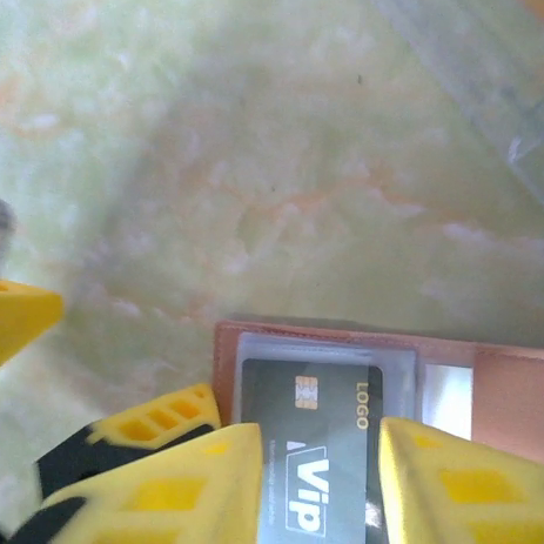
Q: How far are the fingers' ends from the black credit card at (x=317, y=411)? (in centimetres) Leave out the unit.
A: 6.9
